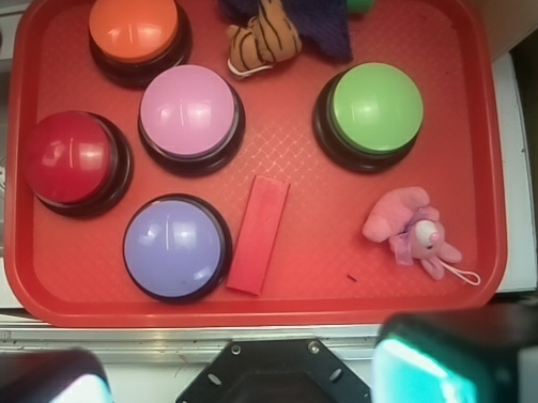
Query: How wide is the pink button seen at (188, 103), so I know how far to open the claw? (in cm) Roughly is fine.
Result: Roughly 7 centimeters.
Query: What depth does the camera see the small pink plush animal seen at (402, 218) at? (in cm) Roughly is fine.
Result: Roughly 26 centimeters.
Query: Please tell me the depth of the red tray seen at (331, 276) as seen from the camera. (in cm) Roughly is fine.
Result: Roughly 29 centimeters.
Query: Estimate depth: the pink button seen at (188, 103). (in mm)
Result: Roughly 259 millimeters.
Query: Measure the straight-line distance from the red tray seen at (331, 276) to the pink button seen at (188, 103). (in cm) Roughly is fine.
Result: Roughly 18 centimeters.
